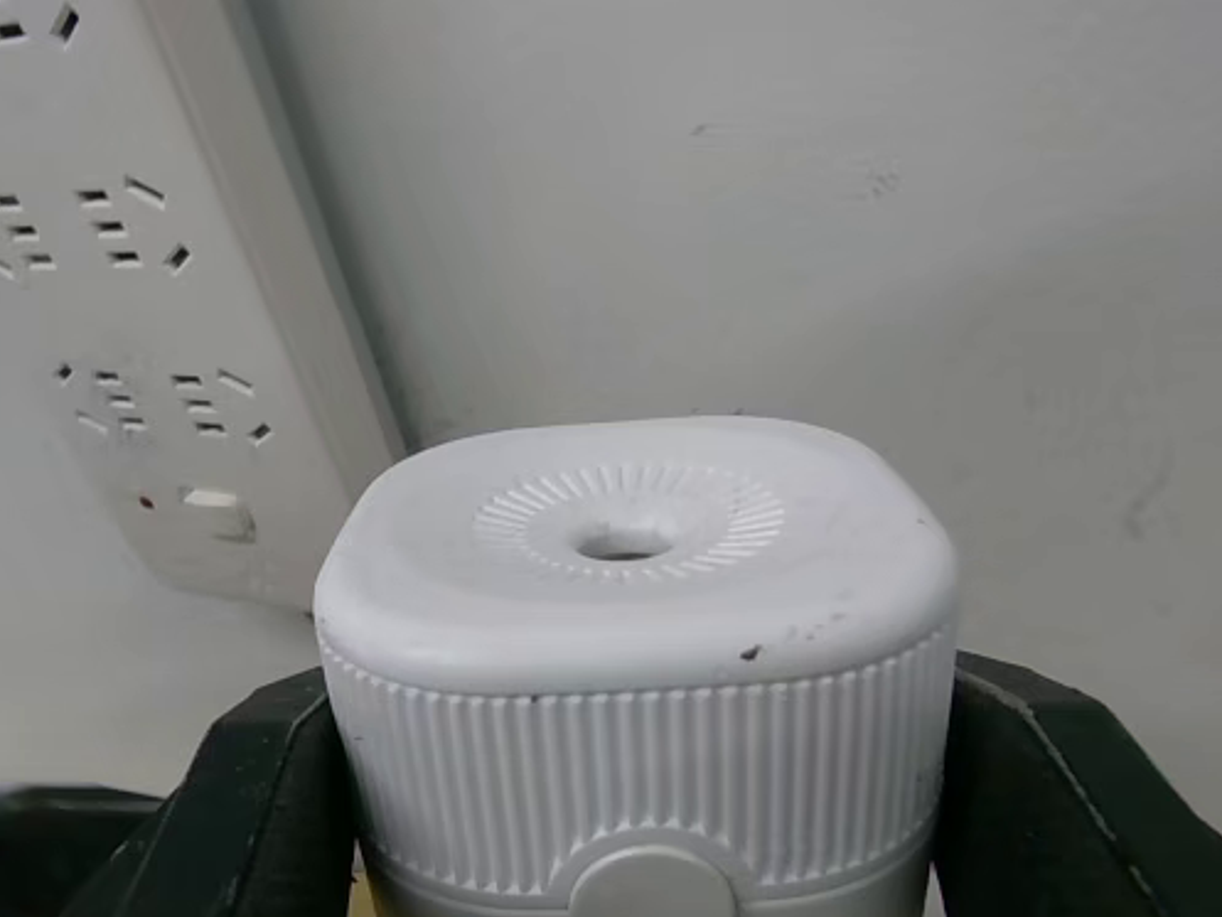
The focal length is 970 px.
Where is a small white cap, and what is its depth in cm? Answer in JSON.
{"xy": [640, 657], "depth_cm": 6.9}
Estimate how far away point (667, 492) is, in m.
0.098
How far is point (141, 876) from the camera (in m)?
0.065
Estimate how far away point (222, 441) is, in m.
0.217
